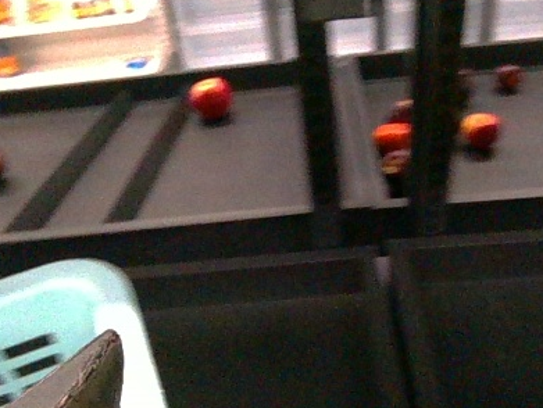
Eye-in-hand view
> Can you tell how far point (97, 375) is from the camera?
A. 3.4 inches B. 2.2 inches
A
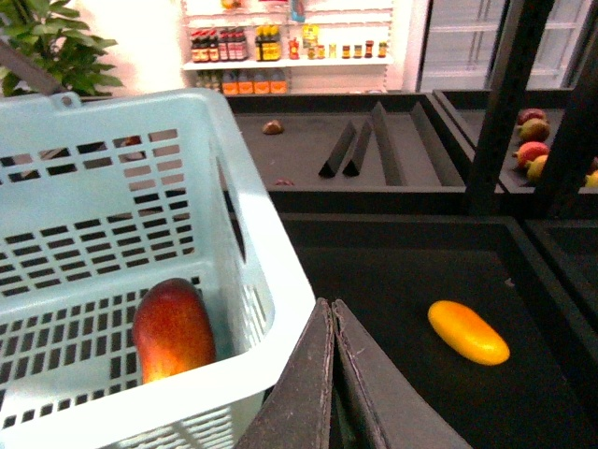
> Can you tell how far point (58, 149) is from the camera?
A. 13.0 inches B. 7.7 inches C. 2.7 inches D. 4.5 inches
A
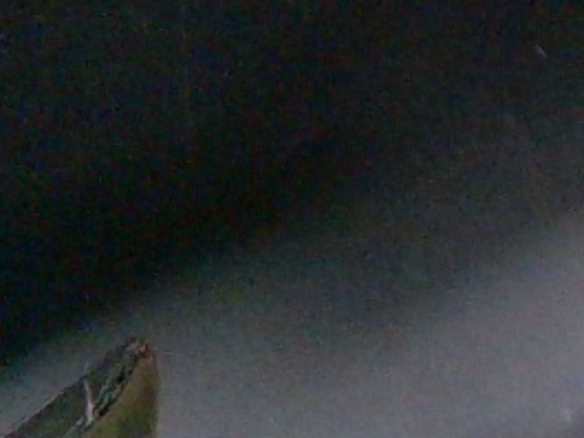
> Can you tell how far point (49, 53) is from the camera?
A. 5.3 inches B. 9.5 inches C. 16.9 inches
B
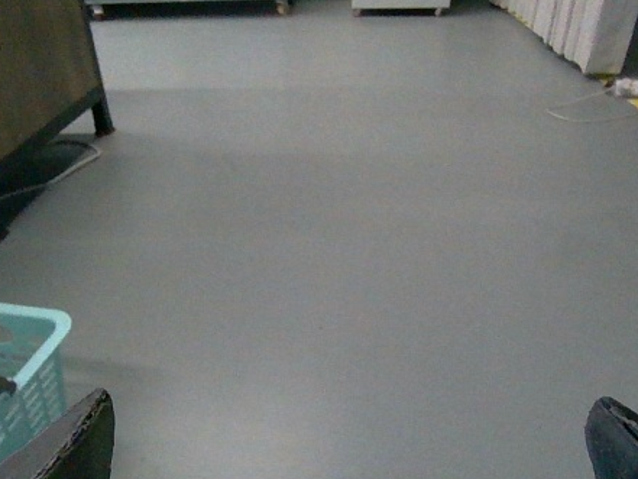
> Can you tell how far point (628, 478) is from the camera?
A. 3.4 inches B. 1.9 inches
A
